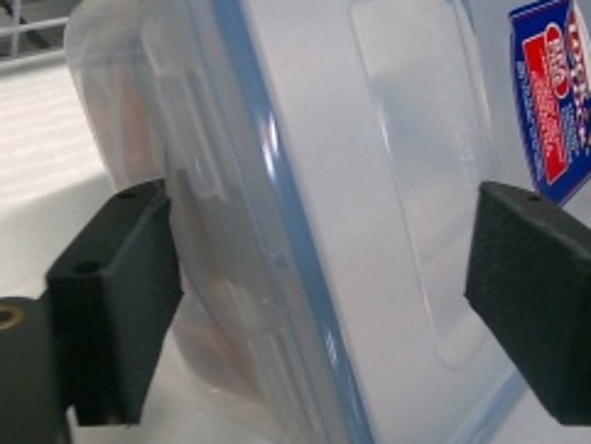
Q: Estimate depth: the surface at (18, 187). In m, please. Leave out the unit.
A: 0.156
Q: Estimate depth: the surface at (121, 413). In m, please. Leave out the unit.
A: 0.077
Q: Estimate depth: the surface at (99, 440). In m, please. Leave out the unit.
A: 0.135
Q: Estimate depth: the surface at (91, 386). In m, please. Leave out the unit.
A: 0.076
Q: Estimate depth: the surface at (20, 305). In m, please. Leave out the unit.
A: 0.074
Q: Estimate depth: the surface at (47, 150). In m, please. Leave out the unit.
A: 0.166
